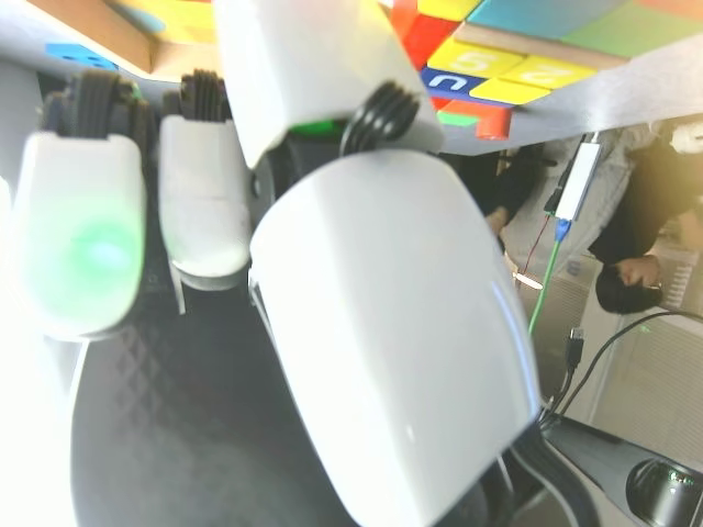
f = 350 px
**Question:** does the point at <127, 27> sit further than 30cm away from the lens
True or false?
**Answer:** false

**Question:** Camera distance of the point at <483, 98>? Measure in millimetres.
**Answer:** 176mm

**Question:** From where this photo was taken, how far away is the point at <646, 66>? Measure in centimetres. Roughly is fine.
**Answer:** 19cm

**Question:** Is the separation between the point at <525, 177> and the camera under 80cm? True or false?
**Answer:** false

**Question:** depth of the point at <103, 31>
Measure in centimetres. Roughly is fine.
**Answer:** 18cm

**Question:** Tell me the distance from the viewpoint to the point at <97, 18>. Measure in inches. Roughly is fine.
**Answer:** 7in

